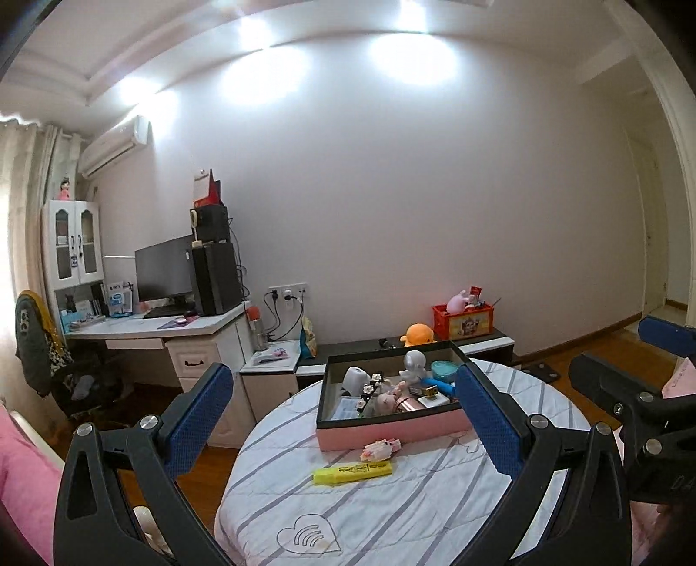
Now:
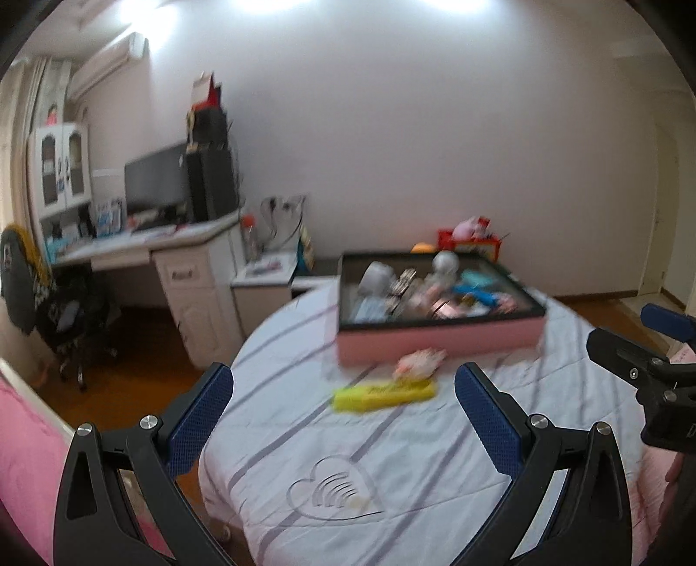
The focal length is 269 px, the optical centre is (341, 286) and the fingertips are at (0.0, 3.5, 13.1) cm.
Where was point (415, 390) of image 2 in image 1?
[375, 469]
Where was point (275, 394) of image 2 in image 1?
[272, 472]
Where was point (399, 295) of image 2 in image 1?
[368, 395]
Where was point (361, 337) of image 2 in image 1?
[336, 431]
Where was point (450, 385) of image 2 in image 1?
[404, 463]
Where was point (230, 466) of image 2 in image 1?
[238, 519]
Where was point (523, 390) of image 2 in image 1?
[472, 463]
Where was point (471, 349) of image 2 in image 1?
[428, 434]
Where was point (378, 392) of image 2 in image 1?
[346, 471]
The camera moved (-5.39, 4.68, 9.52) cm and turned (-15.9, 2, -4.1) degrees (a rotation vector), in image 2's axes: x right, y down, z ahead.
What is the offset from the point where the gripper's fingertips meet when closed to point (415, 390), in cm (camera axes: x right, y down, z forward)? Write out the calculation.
Match in image 1: (375, 469)
Lens distortion: noticeable, but triangulation still works here
With the camera's turn undone = (375, 469) rotated by (15.9, -2, 4.1) degrees = (353, 376)
Disparity in x = 353 - 415 = -62 px
Pixels from centre = 353 - 341 = 12 px
Depth = (focal length · move right - pixels from centre · move ahead) / disparity = (269 · (-5.39) - 12 · 9.52) / (-62) = (-1449.91 - 114.24) / (-62) = -1564.15 / (-62) = 25.2 cm
Right of the camera ≈ 7.6 cm
Down from the camera ≈ 10.6 cm
Offset = (right, down, depth) - fingertips = (7.6, 10.6, 25.2) - (0.0, 3.5, 13.1) = (7.6, 7.1, 12.1) cm
If I closed now, would that point be between the fingertips? no
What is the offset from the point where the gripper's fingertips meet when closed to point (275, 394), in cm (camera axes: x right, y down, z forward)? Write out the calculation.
Match in image 1: (272, 472)
Lens distortion: too large to triangulate
Depth by eye ≈ 25.4 cm
Right of the camera ≈ -6.7 cm
Down from the camera ≈ 11.1 cm
Offset = (right, down, depth) - fingertips = (-6.7, 11.1, 25.4) - (0.0, 3.5, 13.1) = (-6.7, 7.6, 12.3) cm
If I closed now, would that point be between the fingertips? no
